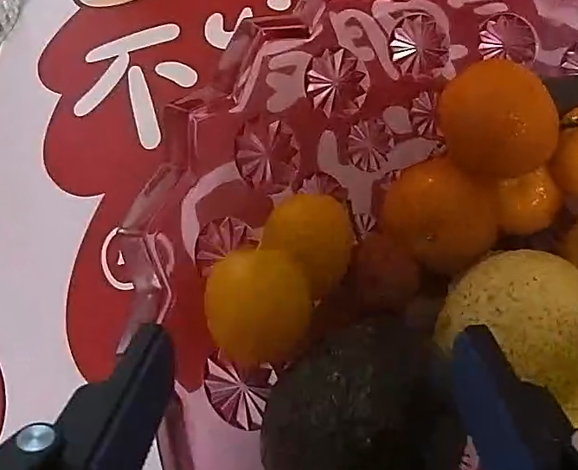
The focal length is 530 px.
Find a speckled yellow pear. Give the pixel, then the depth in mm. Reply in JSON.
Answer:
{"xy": [536, 332], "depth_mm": 143}

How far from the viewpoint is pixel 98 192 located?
0.786 ft

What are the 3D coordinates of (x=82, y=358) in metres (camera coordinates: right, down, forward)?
(-0.087, 0.053, 0.210)

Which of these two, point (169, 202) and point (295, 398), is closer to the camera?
point (295, 398)

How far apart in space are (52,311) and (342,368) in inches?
5.80

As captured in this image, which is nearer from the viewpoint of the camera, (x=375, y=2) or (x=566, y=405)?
(x=566, y=405)

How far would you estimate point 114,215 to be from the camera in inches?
9.26

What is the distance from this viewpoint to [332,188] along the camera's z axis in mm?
221

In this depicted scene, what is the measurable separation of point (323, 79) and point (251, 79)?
0.111 feet

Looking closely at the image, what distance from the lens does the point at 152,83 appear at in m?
0.264

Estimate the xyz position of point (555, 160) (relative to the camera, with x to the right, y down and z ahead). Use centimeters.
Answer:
(9.8, -2.6, 17.7)

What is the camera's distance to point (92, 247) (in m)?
0.229

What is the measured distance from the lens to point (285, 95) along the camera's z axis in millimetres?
197

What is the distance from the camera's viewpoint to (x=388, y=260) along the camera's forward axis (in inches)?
7.42

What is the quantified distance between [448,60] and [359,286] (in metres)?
0.112

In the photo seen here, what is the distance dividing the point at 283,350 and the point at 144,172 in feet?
0.414

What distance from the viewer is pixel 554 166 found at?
0.178 meters

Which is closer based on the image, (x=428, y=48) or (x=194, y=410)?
(x=194, y=410)
